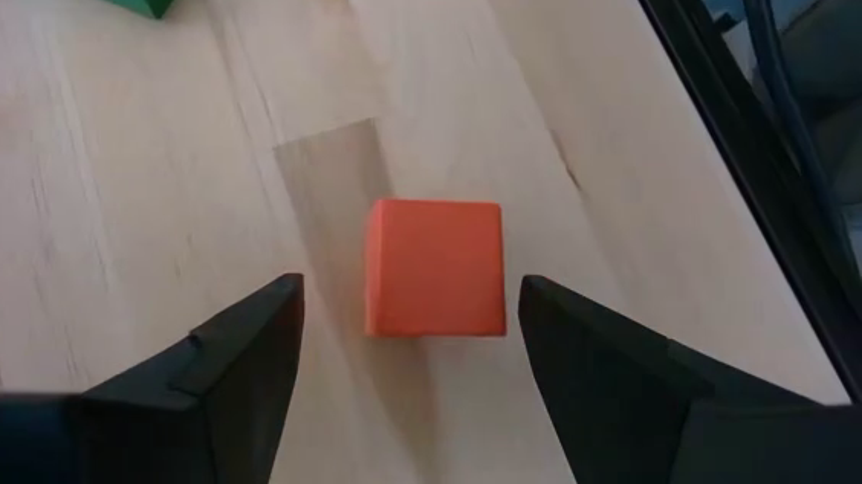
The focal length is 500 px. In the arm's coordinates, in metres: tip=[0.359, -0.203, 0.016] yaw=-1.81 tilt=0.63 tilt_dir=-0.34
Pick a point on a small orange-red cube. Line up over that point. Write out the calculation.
Small orange-red cube: at (436, 269)
Going straight down, the gripper lands at: (422, 299)
Gap right in the image ≈ 0.003 m
Gap up in the image ≈ 0.007 m
Image right, in the arm's axes = (cos(yaw), sin(yaw)) = (cos(-1.81), sin(-1.81)) = (-0.237, -0.972)
Image up, in the arm's axes = (-sin(yaw), cos(yaw)) = (0.972, -0.237)
Move = gap right * image right + gap up * image up = 0.003 * (-0.237, -0.972) + 0.007 * (0.972, -0.237) = (0.006, -0.005) m
Target = tip + move = (0.359, -0.203) + (0.006, -0.005) = (0.365, -0.208) m
Length of the move = sqrt(0.006^2 + (-0.005)^2) = 0.008 m
Lined up before moving (within 0.02 m)? 0.008 < 0.02, so yes
